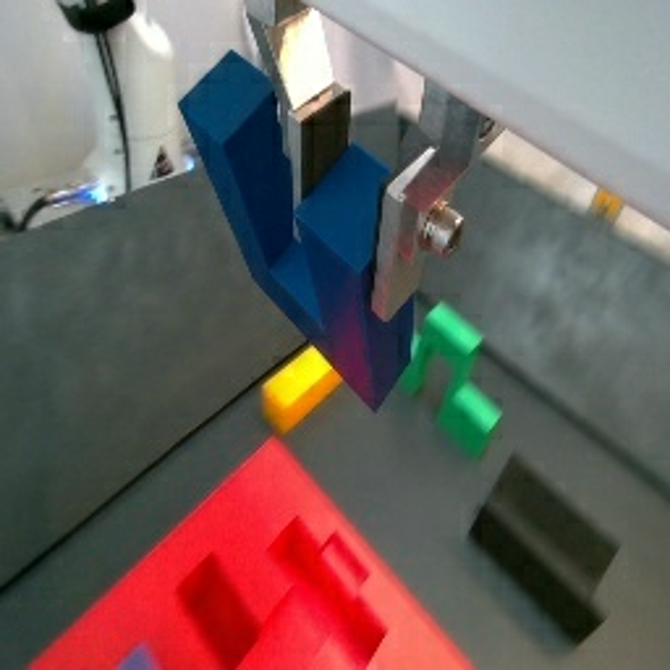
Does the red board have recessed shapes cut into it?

Yes, it has several recesses.

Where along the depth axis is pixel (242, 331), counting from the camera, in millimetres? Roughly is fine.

roughly 507 mm

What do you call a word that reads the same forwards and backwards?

A word that reads the same in both directions is called a palindrome.

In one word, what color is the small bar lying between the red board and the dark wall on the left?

Yellow

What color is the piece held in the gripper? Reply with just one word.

Blue

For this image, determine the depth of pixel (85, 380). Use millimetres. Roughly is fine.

roughly 394 mm

